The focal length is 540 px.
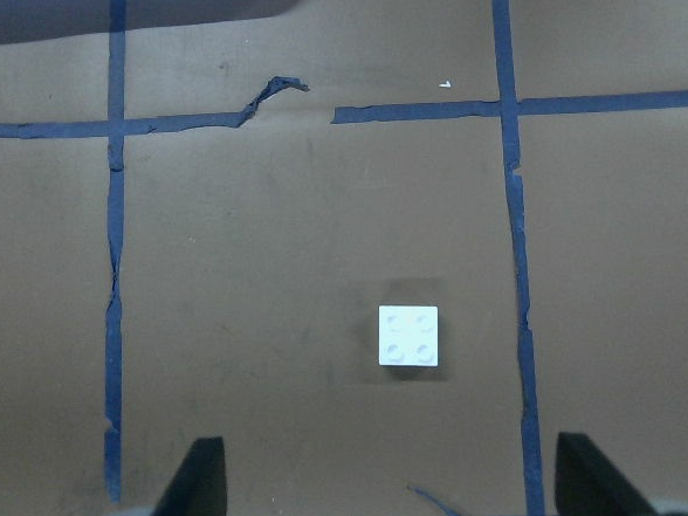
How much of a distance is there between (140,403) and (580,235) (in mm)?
272

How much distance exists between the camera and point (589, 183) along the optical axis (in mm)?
314

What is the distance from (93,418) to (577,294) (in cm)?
28.9

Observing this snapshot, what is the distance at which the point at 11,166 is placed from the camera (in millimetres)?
337

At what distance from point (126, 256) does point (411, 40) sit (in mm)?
216

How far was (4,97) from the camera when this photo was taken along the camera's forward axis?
0.34 m

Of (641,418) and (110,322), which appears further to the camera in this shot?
(110,322)

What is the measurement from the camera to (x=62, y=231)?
0.33 meters

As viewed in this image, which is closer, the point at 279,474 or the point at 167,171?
the point at 279,474

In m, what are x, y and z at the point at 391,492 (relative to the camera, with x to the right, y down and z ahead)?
(0.026, 0.131, 0.305)

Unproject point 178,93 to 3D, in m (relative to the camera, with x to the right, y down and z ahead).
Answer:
(-0.102, -0.101, 0.334)

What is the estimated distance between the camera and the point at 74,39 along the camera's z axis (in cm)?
34.1

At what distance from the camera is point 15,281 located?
0.33 meters

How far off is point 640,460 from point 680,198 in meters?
0.15

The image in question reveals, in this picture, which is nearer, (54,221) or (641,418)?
(641,418)

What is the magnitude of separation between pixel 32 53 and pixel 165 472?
0.27m

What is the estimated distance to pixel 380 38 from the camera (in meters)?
0.33

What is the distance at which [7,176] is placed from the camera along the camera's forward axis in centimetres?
33.6

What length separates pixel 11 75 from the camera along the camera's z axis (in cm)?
34.2

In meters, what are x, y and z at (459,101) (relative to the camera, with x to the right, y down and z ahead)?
(0.069, -0.094, 0.323)

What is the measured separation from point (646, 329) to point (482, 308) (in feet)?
0.30
